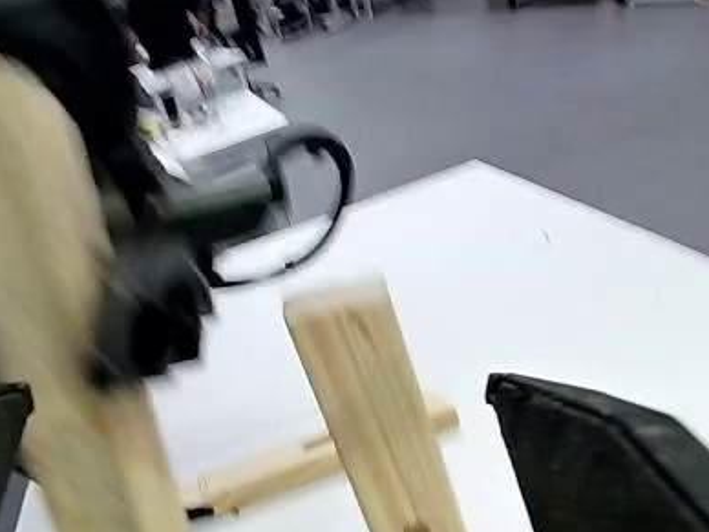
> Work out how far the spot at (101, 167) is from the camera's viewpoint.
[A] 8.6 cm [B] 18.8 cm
B
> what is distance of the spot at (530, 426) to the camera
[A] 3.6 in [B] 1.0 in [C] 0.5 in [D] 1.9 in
A
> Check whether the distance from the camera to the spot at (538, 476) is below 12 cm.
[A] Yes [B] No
A
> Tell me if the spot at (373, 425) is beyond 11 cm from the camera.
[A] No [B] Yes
B
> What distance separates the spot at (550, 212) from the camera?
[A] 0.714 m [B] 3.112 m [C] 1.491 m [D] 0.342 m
A
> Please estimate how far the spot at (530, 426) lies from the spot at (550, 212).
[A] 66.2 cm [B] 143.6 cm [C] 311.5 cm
A
